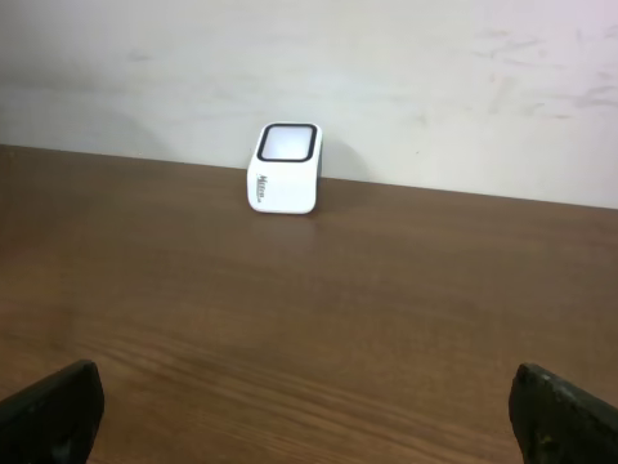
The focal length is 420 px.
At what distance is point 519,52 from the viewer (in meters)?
0.494

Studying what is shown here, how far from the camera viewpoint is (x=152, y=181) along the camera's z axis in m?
0.663

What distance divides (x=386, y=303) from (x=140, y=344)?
219 millimetres

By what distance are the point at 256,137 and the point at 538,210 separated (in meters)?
0.419

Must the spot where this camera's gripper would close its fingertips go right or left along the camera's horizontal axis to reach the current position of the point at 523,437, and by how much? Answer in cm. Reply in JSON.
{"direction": "right", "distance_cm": 4.7}

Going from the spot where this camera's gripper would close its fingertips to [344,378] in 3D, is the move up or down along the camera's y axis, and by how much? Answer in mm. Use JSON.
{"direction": "down", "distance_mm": 75}

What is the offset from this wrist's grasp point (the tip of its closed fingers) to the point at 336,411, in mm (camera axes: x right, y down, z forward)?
(20, 89, 193)

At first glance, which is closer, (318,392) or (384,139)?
(318,392)

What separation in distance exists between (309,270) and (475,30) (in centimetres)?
35.0

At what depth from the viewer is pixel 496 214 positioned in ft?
1.769

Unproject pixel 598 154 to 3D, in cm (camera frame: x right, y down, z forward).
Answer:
(36.1, -9.7, 52.0)

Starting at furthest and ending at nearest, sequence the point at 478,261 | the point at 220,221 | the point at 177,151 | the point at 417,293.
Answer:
1. the point at 177,151
2. the point at 220,221
3. the point at 478,261
4. the point at 417,293

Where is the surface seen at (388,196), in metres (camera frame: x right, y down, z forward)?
(0.112, -0.050, 0.594)

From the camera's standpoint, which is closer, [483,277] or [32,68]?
[483,277]

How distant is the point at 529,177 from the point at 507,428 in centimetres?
38.8

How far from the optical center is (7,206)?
0.592m

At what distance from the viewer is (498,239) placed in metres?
0.487

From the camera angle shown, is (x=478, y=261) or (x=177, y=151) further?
(x=177, y=151)

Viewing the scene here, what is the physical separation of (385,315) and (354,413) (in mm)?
108

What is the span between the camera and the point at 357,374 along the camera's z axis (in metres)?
0.316

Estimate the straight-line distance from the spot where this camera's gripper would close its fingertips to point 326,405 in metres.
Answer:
0.216

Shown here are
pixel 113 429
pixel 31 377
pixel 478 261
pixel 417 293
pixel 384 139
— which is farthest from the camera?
pixel 384 139

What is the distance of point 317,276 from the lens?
16.92 inches

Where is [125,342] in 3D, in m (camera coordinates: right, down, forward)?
(-0.155, 0.093, 0.350)

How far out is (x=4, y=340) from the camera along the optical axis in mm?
355

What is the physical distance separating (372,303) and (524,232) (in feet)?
0.769

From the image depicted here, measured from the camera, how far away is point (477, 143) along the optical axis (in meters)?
0.561
